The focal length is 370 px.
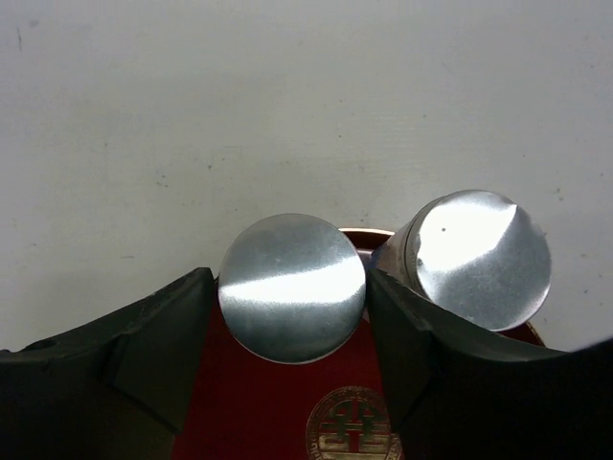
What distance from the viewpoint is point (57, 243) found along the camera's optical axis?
0.297 meters

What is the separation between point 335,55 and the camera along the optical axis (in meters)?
0.344

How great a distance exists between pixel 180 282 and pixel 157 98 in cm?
26.0

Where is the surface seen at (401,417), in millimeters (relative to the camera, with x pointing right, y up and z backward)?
(28, -51, -103)

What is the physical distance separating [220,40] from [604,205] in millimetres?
371

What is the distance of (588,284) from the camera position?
0.994 ft

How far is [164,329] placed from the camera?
9.6cm

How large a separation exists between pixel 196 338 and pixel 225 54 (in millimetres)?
294

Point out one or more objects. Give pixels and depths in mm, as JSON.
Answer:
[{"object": "dark-red tray", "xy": [239, 403], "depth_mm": 272}]

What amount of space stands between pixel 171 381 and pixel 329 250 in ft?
0.228

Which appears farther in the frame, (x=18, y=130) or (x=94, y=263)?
(x=18, y=130)

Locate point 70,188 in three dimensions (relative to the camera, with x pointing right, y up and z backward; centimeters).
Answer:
(-19.0, 3.9, -30.8)

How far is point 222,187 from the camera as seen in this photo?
31.2 centimetres

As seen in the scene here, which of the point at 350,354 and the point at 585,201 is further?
the point at 585,201

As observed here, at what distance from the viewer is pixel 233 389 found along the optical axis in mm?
274

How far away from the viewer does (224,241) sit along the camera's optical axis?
302 millimetres

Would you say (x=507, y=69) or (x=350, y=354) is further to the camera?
(x=507, y=69)

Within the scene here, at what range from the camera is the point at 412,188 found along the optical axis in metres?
0.317
